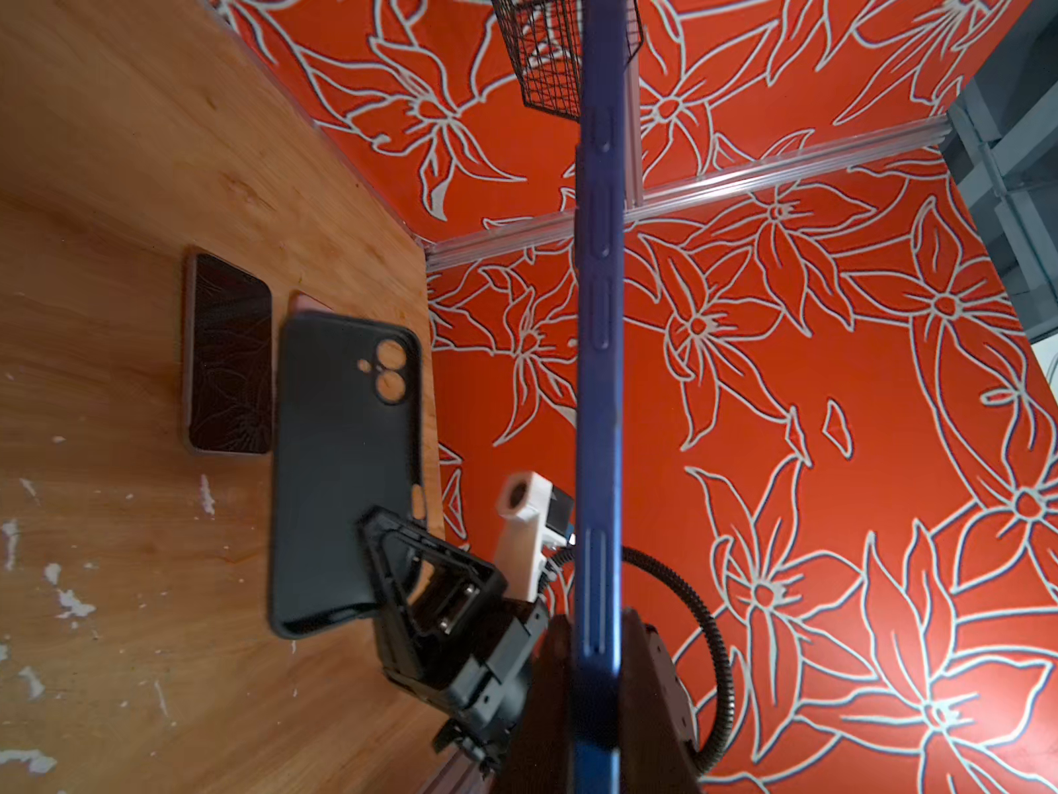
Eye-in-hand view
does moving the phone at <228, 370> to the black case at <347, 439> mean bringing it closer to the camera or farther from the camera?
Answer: Closer
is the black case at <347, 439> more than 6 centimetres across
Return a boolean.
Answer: True
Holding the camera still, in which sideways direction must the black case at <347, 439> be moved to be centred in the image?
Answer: Right
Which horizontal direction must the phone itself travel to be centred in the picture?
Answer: Right
